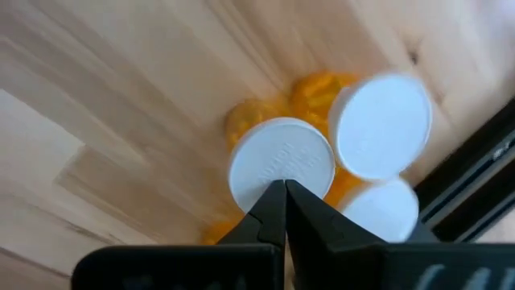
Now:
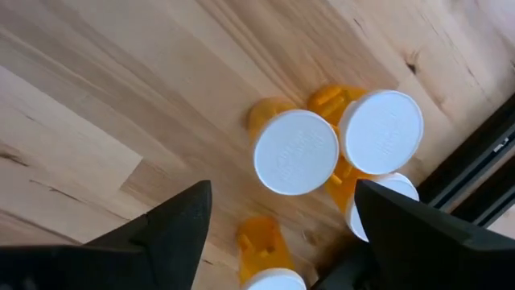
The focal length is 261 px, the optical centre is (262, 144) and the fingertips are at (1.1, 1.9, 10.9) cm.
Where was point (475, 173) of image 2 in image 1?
[473, 180]
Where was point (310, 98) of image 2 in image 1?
[296, 84]
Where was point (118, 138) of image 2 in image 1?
[54, 119]
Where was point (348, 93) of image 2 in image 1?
[340, 82]
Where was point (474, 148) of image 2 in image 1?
[473, 153]
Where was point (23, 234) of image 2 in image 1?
out of view
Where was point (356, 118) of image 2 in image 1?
[349, 110]
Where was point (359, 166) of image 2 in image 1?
[353, 170]
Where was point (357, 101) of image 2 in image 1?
[350, 87]
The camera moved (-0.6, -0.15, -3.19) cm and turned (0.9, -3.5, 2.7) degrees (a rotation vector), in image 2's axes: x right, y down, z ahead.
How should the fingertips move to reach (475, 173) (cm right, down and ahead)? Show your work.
Match in image 1: (473, 180)
Lens distortion: small
With the camera's turn undone = (473, 180) rotated by (-0.9, 3.5, -2.7) degrees = (503, 175)
Disparity in x = 503 − 475 = 28 px
Pixels from centre = 503 − 262 = 241 px
Depth = (focal length × move right − pixels from centre × move ahead) ÷ disparity = (261 × (-0.6) − 241 × (-3.19)) ÷ 28 = (-156.6 − (-768.79)) ÷ 28 = 612.19 ÷ 28 = 21.9 cm
Right of the camera ≈ 18.1 cm
Down from the camera ≈ 2.5 cm
Offset = (right, down, depth) − fingertips = (18.1, 2.5, 21.9) − (1.1, 1.9, 10.9) = (17.0, 0.6, 11.0) cm
If I closed now, would that point be between the fingertips? no
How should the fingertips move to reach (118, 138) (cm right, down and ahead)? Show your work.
Match in image 1: (54, 119)
Lens distortion: small
With the camera's turn undone = (54, 119) rotated by (-0.9, 3.5, -2.7) degrees = (78, 133)
Disparity in x = 78 − 118 = -40 px
Pixels from centre = 78 − 262 = -184 px
Depth = (focal length × move right − pixels from centre × move ahead) ÷ disparity = (261 × (-0.6) − (-184) × (-3.19)) ÷ (-40) = (-156.6 − 586.96) ÷ (-40) = -743.56 ÷ (-40) = 18.6 cm
Right of the camera ≈ -10.4 cm
Down from the camera ≈ -0.5 cm
Offset = (right, down, depth) − fingertips = (-10.4, -0.5, 18.6) − (1.1, 1.9, 10.9) = (-11.5, -2.4, 7.7) cm
If I closed now, would that point be between the fingertips? no
